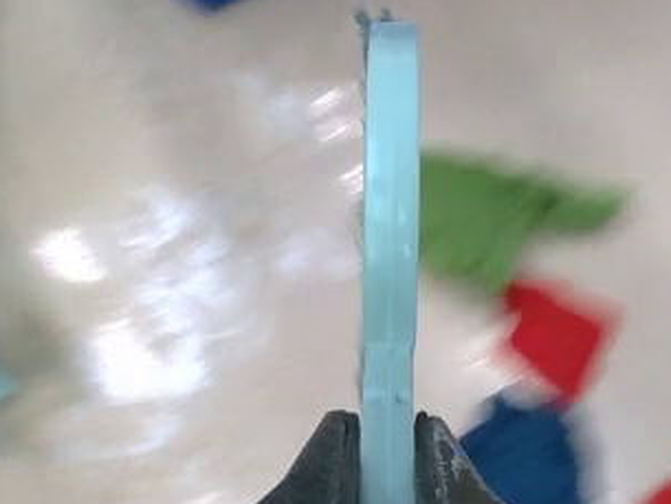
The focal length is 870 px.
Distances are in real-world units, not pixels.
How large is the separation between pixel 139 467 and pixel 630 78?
299 mm

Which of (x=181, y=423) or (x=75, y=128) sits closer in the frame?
(x=181, y=423)

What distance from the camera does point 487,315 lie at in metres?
0.401

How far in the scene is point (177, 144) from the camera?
1.423 feet

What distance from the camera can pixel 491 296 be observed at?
38.7 cm

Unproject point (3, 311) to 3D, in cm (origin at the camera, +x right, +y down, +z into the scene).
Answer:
(-15.8, 2.9, 42.3)

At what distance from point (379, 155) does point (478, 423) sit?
0.873 ft

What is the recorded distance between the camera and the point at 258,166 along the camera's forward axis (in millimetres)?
428

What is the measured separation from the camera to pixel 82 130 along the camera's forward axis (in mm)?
439

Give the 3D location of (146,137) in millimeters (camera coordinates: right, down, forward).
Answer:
(-92, -55, 436)

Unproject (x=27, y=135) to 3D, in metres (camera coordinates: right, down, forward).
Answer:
(-0.150, -0.056, 0.441)

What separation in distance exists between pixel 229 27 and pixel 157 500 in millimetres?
232

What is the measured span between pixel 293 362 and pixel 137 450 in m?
0.083

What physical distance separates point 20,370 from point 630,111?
12.48 inches

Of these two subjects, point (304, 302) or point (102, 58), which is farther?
point (102, 58)

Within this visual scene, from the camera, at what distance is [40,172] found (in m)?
0.437

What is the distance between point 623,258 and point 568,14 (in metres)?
0.125

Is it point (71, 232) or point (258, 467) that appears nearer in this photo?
point (258, 467)

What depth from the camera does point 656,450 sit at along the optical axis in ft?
1.251

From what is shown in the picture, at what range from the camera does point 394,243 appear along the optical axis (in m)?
0.142

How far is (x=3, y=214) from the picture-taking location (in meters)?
0.433
